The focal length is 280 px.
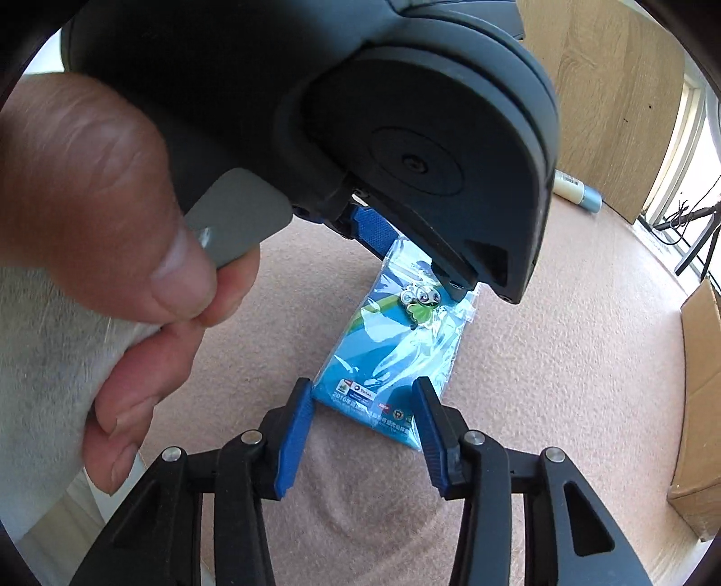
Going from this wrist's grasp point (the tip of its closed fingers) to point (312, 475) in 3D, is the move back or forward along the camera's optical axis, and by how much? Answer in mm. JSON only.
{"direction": "back", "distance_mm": 23}

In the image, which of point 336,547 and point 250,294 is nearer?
point 336,547

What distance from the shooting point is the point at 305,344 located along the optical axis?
14.4cm

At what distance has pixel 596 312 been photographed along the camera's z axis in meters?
0.161

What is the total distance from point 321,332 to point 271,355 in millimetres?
30

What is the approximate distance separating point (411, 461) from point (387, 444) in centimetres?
1.3

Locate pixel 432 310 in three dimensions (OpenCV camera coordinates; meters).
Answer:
(0.036, -0.001, 0.139)

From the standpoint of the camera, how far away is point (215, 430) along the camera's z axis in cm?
11.5

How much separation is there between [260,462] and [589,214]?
404mm

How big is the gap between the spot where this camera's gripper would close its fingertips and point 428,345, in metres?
0.037

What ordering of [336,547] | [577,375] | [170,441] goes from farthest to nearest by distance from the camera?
[577,375], [170,441], [336,547]

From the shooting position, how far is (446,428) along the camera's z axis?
8.0cm

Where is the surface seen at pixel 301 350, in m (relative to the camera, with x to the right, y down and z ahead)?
(-0.031, 0.020, 0.142)

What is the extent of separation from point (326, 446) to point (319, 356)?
46 mm

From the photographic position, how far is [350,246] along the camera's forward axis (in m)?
0.187

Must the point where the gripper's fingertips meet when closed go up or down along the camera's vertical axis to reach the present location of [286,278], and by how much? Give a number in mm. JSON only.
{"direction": "up", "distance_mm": 58}

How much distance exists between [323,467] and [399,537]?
0.154 feet

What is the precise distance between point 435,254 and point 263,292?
0.357 feet

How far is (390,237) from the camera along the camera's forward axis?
6.06 inches

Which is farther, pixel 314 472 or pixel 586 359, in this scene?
pixel 586 359

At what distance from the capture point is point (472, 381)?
0.134 m

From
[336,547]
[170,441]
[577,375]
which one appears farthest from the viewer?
[577,375]

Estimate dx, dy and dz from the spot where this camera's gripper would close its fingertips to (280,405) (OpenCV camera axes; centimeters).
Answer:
(-4.0, 0.8, -0.5)

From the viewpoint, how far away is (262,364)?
136mm

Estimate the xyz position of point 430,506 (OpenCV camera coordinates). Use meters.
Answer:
(0.030, 0.085, 0.098)

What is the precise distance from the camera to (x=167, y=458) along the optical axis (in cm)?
5.9

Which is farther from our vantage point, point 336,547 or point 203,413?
point 203,413
